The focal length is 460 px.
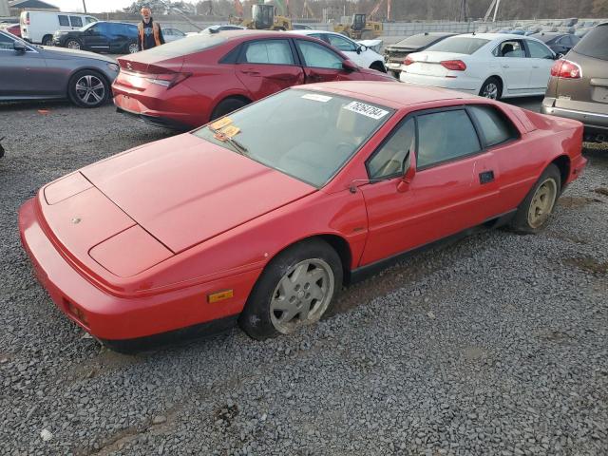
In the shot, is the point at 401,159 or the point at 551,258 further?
the point at 551,258

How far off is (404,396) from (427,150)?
159 cm

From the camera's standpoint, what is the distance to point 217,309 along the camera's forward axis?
7.34 feet

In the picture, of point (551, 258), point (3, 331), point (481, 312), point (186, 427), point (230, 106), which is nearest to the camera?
point (186, 427)

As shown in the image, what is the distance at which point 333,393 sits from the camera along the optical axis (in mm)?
2279

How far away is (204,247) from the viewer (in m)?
2.16

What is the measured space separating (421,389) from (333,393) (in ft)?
1.47

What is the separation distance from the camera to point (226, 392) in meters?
2.24

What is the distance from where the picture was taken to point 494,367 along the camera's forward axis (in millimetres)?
2521

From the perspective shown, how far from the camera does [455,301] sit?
3.10 metres

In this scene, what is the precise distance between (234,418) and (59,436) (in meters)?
0.73

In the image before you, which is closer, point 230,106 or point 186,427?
point 186,427

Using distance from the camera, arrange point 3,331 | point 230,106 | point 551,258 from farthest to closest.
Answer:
point 230,106, point 551,258, point 3,331

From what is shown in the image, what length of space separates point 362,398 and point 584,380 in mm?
1229

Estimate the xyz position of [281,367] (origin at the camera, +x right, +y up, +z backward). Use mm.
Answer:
(-117, -731, -2426)

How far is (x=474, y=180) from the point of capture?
330 cm

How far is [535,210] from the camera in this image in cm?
417

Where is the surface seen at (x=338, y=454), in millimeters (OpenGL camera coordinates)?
(148, -970, -1978)

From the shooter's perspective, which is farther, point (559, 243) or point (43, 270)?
point (559, 243)

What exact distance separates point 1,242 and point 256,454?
269 cm

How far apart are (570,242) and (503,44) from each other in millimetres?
6681

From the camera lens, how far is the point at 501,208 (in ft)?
12.1

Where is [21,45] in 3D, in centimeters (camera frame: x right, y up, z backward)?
(-453, 293, -740)
